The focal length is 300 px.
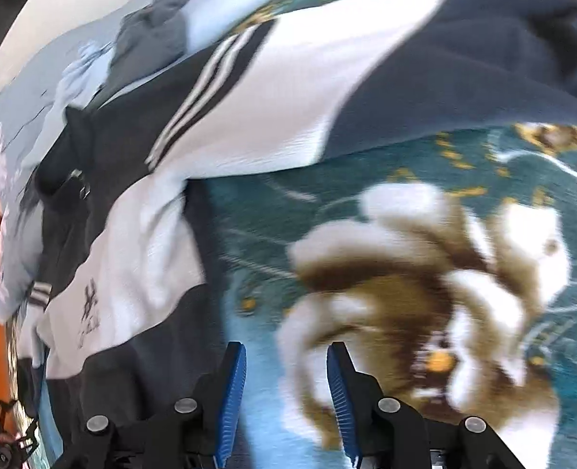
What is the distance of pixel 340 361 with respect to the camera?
0.096 m

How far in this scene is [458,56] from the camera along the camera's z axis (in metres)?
0.122

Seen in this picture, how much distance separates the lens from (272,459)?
124mm

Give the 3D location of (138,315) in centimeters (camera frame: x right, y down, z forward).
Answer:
(-10.9, 5.5, 18.7)

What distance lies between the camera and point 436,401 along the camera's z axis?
0.321ft

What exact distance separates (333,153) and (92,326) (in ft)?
0.817

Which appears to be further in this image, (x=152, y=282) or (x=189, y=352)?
(x=152, y=282)

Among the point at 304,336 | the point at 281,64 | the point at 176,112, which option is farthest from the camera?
the point at 176,112

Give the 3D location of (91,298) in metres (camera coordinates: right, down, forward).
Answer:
(-0.204, 0.060, 0.250)

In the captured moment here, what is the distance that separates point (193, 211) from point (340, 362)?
0.488ft

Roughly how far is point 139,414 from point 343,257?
174 millimetres

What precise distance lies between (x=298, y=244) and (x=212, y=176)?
0.068 metres

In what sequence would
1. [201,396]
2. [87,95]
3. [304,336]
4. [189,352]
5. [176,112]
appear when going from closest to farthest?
[201,396] < [304,336] < [189,352] < [176,112] < [87,95]

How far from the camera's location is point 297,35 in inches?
7.24

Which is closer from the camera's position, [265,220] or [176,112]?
[265,220]

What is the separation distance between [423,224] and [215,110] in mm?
162

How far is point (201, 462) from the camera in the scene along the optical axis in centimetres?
5.6

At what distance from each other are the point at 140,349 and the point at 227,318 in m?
0.079

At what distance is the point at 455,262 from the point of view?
11.3cm

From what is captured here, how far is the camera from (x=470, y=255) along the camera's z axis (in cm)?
11.1

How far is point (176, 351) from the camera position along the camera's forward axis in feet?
0.539

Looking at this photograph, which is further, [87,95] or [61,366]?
[87,95]

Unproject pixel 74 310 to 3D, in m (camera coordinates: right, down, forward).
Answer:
(-0.254, 0.080, 0.272)
